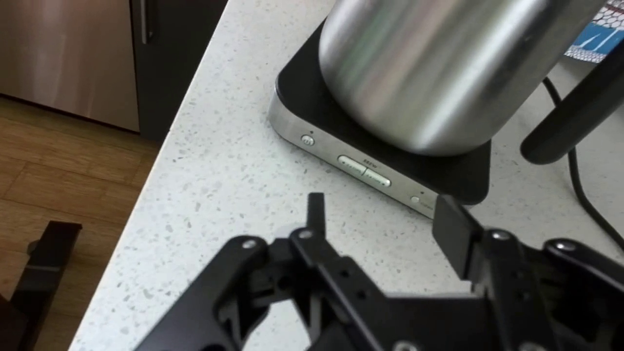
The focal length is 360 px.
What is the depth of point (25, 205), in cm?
100.1
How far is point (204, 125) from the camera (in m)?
0.252
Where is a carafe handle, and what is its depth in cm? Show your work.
Location: (570, 111)
Endpoints: (568, 93), (599, 125)
Size in pixels = sqrt((599 - 568)**2 + (125 - 93)**2) = 45 px
Physical size ~ 2.1 cm
Depth = focal length * physical size / size in pixels = 360 * 2.1 / 45 = 16.8 cm
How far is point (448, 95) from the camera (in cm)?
21.6
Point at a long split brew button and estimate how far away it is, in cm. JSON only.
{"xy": [360, 169], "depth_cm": 25.0}
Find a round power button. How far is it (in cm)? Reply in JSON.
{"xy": [307, 140], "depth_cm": 24.9}
